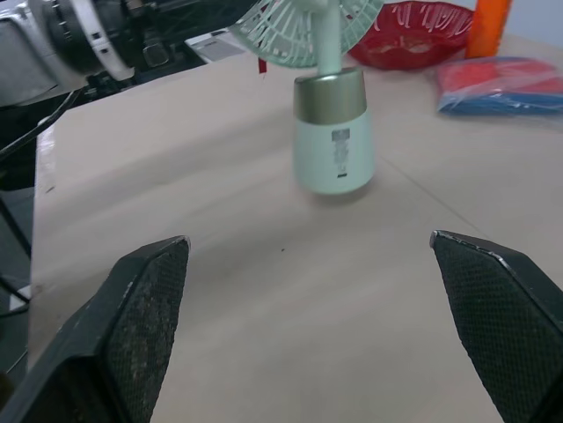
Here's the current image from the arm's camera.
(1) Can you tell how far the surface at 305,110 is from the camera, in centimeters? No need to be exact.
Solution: About 28 centimeters
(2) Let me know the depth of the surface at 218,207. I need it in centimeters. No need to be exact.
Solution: About 37 centimeters
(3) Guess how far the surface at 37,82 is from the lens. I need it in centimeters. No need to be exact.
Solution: About 23 centimeters
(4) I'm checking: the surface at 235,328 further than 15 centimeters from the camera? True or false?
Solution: True
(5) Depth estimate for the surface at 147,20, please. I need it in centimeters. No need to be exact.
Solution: About 22 centimeters
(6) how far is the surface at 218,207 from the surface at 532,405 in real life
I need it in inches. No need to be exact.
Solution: About 13 inches
